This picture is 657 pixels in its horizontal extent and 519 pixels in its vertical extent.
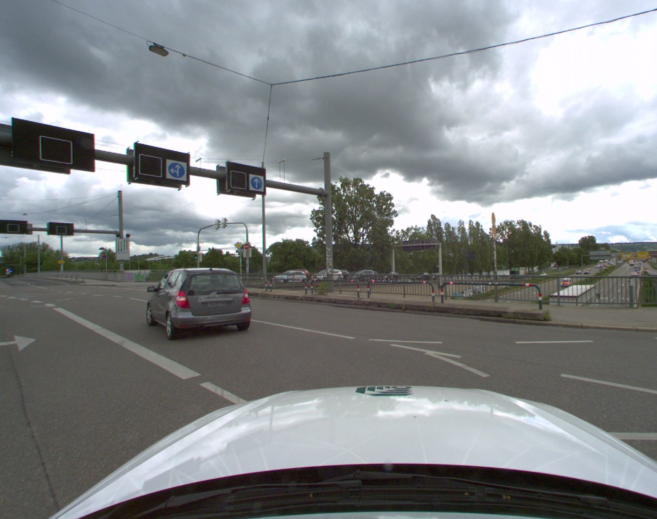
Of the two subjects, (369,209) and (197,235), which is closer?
(197,235)

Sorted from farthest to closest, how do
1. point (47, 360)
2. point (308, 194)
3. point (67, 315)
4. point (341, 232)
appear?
point (341, 232) → point (308, 194) → point (67, 315) → point (47, 360)

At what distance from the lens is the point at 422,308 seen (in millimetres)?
10798

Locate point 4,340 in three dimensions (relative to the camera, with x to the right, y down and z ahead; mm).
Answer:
(-7481, 1876, 9290)

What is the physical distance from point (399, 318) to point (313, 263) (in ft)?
157

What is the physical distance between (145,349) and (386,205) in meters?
62.3

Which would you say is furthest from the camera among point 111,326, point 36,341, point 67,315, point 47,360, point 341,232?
point 341,232

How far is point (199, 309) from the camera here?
7.64 meters

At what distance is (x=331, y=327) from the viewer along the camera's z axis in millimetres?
8827

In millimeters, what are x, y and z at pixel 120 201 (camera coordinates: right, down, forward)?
(-22933, -6452, 42502)

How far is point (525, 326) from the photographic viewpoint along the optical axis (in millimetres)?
7761

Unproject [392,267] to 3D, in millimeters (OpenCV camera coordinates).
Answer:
(13035, 1605, 66232)

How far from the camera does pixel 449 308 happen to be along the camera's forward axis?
33.1ft

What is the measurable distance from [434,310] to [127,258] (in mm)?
41003

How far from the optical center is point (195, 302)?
24.9ft

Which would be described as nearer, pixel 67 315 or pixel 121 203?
pixel 67 315

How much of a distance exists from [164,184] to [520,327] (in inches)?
520

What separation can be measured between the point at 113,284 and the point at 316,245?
34.2 m

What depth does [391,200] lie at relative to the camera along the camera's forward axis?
68.6 meters

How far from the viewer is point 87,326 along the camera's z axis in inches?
438

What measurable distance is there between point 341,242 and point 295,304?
46.3 meters

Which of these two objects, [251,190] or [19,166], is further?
[251,190]

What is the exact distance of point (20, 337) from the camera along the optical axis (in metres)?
9.70
